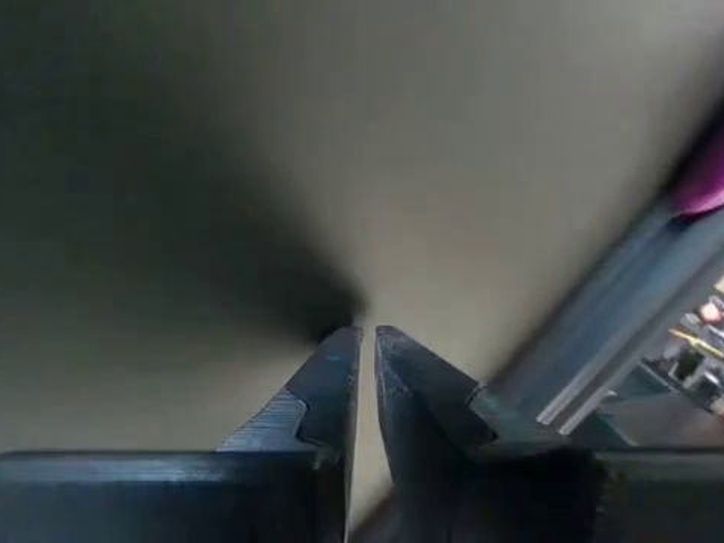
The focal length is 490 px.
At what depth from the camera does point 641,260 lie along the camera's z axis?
176mm

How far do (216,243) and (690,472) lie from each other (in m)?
0.062

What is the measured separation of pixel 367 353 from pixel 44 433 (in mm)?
69

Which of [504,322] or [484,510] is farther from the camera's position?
[504,322]

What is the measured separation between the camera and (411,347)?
0.095 m

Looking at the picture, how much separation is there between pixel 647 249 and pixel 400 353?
125 millimetres

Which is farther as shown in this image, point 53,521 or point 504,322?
point 504,322

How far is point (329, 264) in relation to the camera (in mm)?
92

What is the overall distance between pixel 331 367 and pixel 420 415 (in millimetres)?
17

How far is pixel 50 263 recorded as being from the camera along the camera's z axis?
2.38 inches

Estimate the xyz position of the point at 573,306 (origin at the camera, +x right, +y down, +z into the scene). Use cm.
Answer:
(7.5, 1.3, 17.8)

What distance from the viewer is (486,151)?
9.9 cm

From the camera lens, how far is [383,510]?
0.173 metres

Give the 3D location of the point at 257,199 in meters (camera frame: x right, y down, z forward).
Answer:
(-0.016, -0.011, 0.075)

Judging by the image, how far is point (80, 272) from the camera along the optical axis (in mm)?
64

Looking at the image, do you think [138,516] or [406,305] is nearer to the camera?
[138,516]

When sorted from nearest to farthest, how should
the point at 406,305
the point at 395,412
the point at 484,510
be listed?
the point at 484,510 < the point at 395,412 < the point at 406,305

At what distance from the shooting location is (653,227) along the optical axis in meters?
0.171

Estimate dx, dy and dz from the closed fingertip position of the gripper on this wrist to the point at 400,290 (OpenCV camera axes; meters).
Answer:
(0.005, -0.015, 0.001)

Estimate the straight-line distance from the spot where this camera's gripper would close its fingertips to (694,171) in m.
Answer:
0.125

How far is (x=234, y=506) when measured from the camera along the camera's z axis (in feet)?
0.112

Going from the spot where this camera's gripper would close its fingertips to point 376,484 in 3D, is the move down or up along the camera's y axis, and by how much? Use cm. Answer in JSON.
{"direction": "down", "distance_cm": 5.0}

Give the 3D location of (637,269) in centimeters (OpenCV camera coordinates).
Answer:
(9.6, -0.1, 17.6)

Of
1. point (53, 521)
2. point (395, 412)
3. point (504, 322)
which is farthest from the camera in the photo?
point (504, 322)

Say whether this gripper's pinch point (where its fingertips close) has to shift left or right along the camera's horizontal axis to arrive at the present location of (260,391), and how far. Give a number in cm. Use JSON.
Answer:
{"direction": "left", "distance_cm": 2.4}

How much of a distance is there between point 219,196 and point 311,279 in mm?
28
